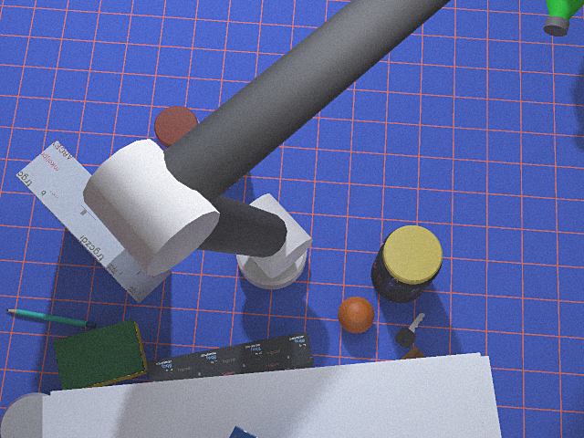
Prompt: Tell me the distance from the camera to the point at (96, 151). Answer in inches. Number only.
Response: 44.6

Prompt: the depth at the ball @ (356, 315)? Answer in inches. Number only.
Response: 40.3

Prompt: The jar @ (406, 264) — depth? Answer in inches. Number only.
Response: 37.9

Prompt: What is the true 3D distance from the pen @ (53, 318) to the jar @ (406, 264)? Answer in inches. Number only.
Response: 18.4

Prompt: Straight-line distance, the key @ (408, 333) to the ball @ (356, 315)? Answer in inches. Number only.
Response: 3.4

Prompt: Could you tell me how far apart the point at (118, 146) and the point at (97, 377) really are? Answer in inches. Number only.
Response: 12.9

Prompt: Quick sanity check: the key @ (408, 333) more than 70 inches out from the camera?
Response: Nope

Prompt: Is the pen @ (53, 318) nearer than 64 inches to the camera or not?
Response: Yep

